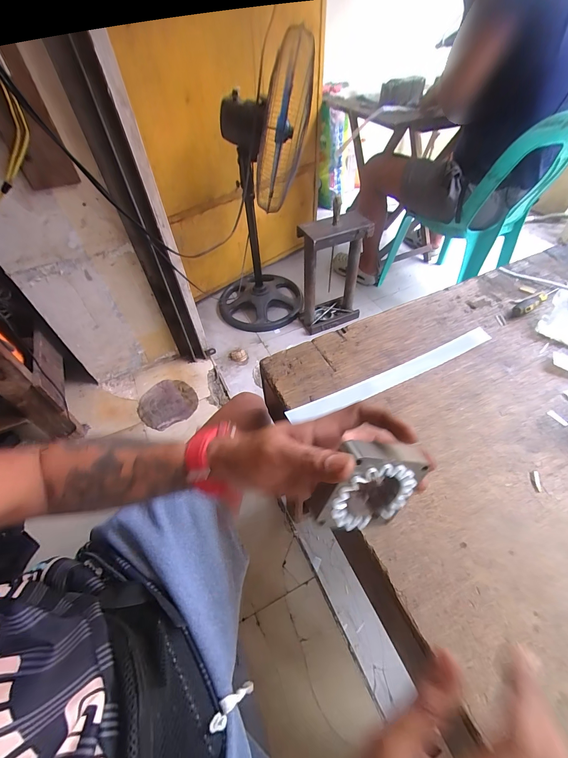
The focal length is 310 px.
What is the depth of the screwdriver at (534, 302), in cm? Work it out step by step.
Edge pixels: (508, 316), (554, 290)
Physical size across the line of sight ≈ 8.5 cm
Size in pixels = sqrt((554 - 508)^2 + (316 - 290)^2) = 53 px
Depth = focal length * physical size / size in pixels = 310 * 8.5 / 53 = 49.7 cm
